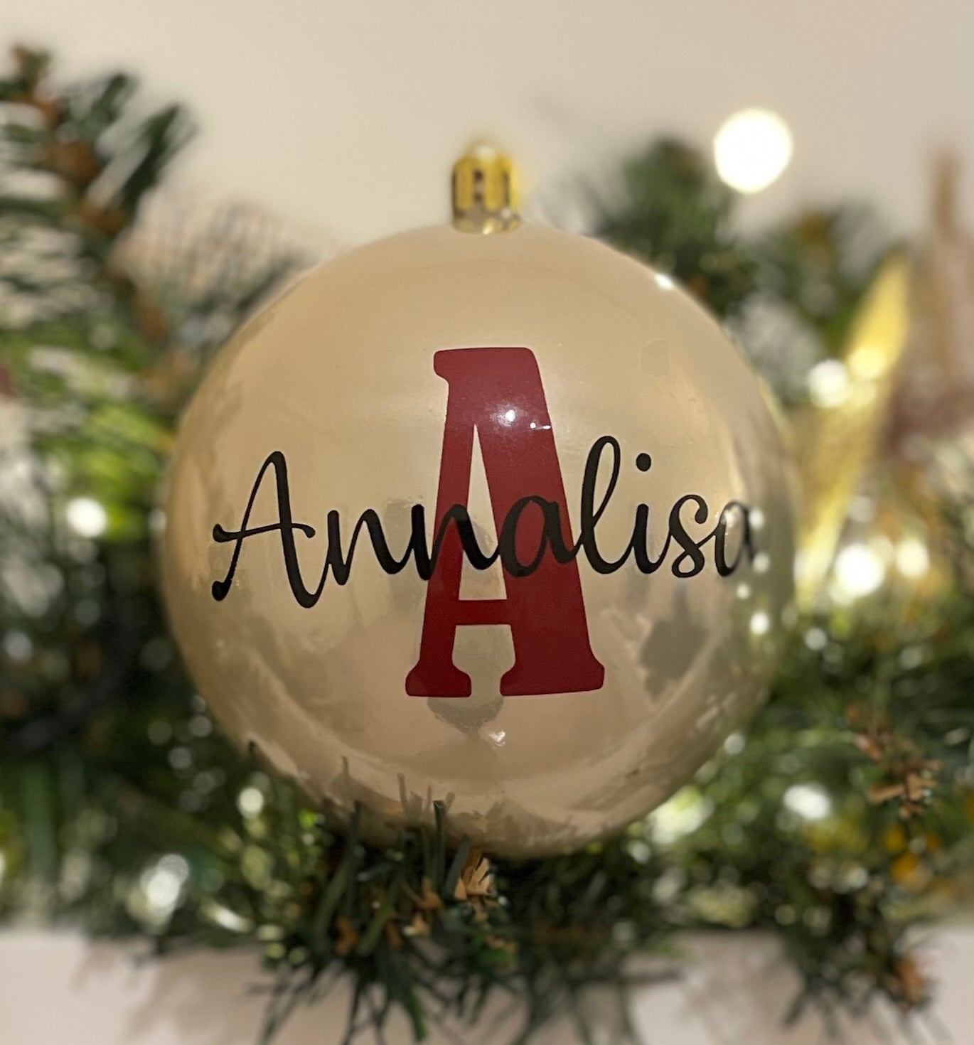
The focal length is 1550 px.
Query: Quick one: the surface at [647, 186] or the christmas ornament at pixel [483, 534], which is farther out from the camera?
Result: surface at [647, 186]
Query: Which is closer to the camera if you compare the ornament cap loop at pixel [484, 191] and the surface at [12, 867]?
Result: ornament cap loop at pixel [484, 191]
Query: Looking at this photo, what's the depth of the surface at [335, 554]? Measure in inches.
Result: 7.3
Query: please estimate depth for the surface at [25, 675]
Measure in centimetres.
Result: 26.9
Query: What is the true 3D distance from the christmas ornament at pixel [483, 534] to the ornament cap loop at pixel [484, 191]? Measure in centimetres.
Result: 5.5
